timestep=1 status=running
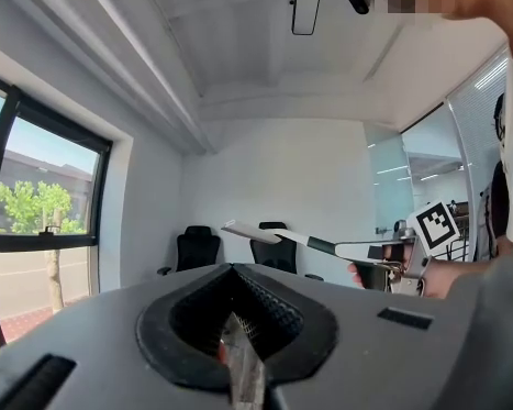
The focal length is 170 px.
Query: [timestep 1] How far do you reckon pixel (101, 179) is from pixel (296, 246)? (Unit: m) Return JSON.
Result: {"value_m": 2.10}
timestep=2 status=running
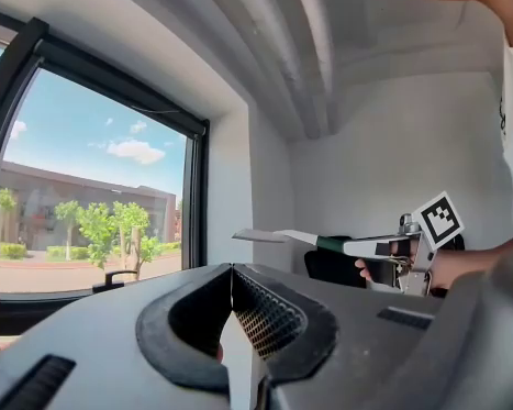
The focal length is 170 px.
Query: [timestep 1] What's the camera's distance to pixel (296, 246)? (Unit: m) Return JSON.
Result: {"value_m": 1.92}
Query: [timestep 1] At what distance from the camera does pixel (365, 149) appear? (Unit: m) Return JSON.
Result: {"value_m": 2.03}
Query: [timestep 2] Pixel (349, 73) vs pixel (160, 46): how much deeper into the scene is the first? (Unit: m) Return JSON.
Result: {"value_m": 1.10}
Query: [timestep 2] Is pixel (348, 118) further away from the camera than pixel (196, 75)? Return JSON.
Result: {"value": true}
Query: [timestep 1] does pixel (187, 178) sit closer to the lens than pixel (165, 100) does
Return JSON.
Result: {"value": false}
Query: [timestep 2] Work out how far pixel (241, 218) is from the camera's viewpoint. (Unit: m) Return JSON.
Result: {"value_m": 0.75}
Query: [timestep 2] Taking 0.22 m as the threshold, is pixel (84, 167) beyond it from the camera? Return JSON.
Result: {"value": true}
